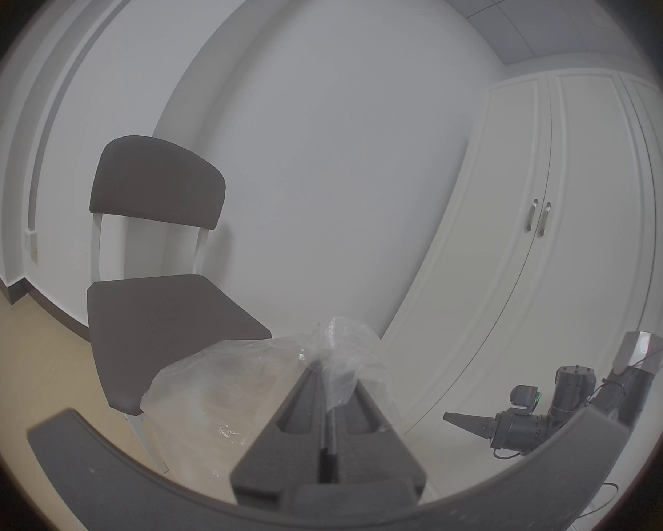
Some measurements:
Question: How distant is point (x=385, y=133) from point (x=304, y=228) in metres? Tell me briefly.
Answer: 0.591 m

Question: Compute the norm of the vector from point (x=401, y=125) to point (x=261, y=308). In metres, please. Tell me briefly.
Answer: Estimated: 1.122 m.

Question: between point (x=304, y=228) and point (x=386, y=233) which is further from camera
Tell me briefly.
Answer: I'd go with point (x=386, y=233).

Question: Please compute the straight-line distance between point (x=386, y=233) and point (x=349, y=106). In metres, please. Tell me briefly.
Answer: It comes to 0.618 m.

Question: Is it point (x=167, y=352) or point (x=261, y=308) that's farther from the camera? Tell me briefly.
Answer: Point (x=261, y=308), it's more distant.

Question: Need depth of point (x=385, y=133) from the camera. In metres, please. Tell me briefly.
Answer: Around 0.749 m.

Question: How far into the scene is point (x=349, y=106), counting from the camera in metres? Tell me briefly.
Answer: Depth: 0.668 m.

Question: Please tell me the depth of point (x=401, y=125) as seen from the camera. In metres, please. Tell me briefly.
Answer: The depth is 0.750 m.

